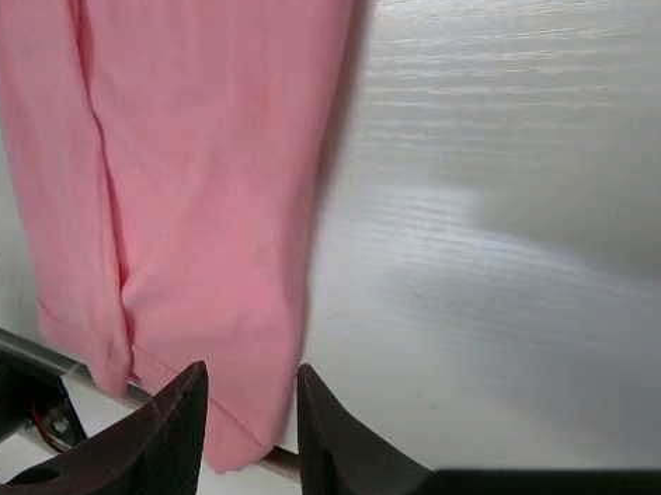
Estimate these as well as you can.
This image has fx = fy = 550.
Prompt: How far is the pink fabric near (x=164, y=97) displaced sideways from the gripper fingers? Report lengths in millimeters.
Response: 38 millimeters left.

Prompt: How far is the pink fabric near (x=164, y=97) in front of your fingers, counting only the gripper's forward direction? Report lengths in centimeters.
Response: About 12.4 centimeters.

